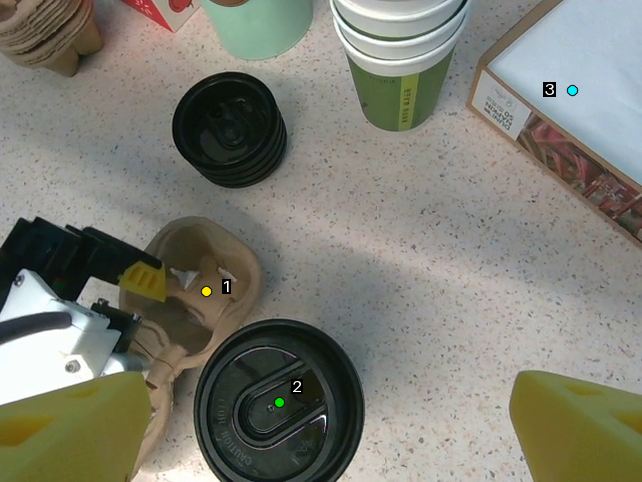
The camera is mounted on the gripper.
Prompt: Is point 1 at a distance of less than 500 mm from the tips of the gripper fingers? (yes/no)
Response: yes

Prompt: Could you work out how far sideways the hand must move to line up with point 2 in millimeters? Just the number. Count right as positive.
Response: -23

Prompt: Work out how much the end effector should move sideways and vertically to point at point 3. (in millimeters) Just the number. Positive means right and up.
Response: [197, 45]

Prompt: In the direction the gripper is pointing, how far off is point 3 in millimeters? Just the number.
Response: 266

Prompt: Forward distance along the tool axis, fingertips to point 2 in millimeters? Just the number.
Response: 69

